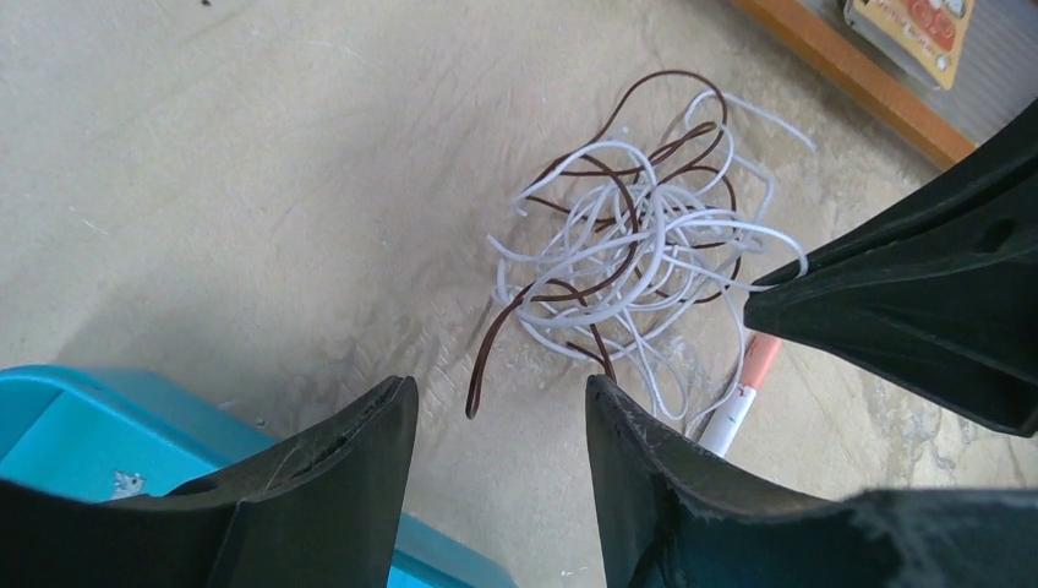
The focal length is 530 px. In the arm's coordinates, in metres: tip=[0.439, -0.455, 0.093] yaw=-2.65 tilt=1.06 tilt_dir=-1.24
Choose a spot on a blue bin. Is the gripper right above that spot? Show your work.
Blue bin: at (109, 435)
Spot straight below the gripper: (457, 395)
Error right in the image ≈ -0.117 m
Error up in the image ≈ -0.016 m
Image right, in the arm's axes = (cos(yaw), sin(yaw)) = (cos(-2.65), sin(-2.65)) = (-0.882, -0.472)
Image up, in the arm's axes = (-sin(yaw), cos(yaw)) = (0.472, -0.882)
Move = error right × image right + error up × image up = -0.117 × (-0.882, -0.472) + (-0.016) × (0.472, -0.882) = (0.096, 0.069) m
Target = tip + move = (0.439, -0.455) + (0.096, 0.069) = (0.535, -0.386) m
Distance to move = √(0.096² + 0.069²) = 0.118 m
Lined up (within 0.02 m)? 0.118 ≥ 0.02, so no
